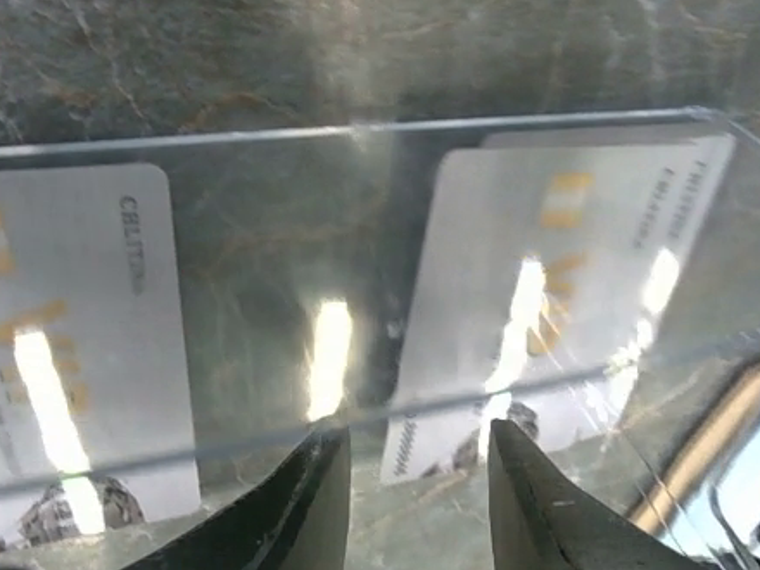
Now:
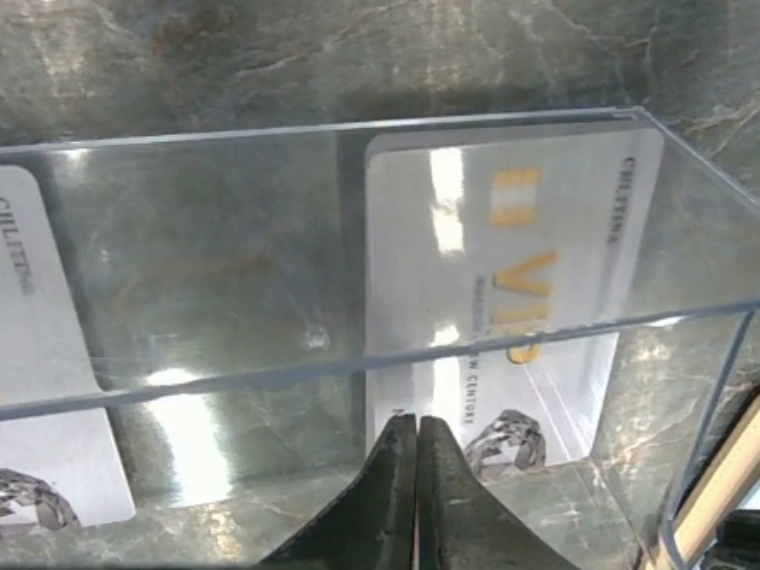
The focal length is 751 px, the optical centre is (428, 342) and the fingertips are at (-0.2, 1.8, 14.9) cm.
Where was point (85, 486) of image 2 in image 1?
[157, 482]
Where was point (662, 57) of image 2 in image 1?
[751, 53]
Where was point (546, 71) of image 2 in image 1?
[654, 57]
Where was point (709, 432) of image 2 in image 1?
[699, 403]
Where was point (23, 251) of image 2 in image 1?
[141, 251]
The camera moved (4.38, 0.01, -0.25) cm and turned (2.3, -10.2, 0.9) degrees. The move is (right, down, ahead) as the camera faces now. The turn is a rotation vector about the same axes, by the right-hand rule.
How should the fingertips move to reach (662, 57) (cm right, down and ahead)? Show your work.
Match in image 1: (751, 53)
Lens distortion: small
Without the rotation = (751, 53) rotated by (-2.3, 10.2, -0.9) degrees = (913, 54)
Shift in x = 913 - 662 = 251 px
Pixels from centre = 913 - 428 = 485 px
Depth = (focal length × move right - pixels from centre × move ahead) / shift = (751 × 4.38 - 485 × (-0.25)) / 251 = (3289.38 - (-121.25)) / 251 = 3410.63 / 251 = 13.6 cm
Right of the camera = (x - centre x) × depth / focal length = (662 - 428) × 13.6 / 751 = 4.2 cm
Down from the camera = (y - centre y) × depth / focal length = (57 - 342) × 13.6 / 751 = -5.2 cm
Offset = (right, down, depth) - fingertips = (4.2, -5.2, 13.6) - (-0.2, 1.8, 14.9) = (4.4, -7.0, -1.3) cm
Between the fingers? no
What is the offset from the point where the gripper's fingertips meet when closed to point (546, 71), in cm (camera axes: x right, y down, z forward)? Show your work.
Match in image 1: (654, 57)
Lens distortion: small
Without the rotation = (654, 57) rotated by (-2.3, 10.2, -0.9) degrees = (800, 67)
Shift in x = 800 - 546 = 254 px
Pixels from centre = 800 - 428 = 372 px
Depth = (focal length × move right - pixels from centre × move ahead) / shift = (751 × 4.38 - 372 × (-0.25)) / 254 = (3289.38 - (-93)) / 254 = 3382.38 / 254 = 13.3 cm
Right of the camera = (x - centre x) × depth / focal length = (546 - 428) × 13.3 / 751 = 2.1 cm
Down from the camera = (y - centre y) × depth / focal length = (71 - 342) × 13.3 / 751 = -4.8 cm
Offset = (right, down, depth) - fingertips = (2.1, -4.8, 13.3) - (-0.2, 1.8, 14.9) = (2.3, -6.6, -1.6) cm
Between the fingers? no
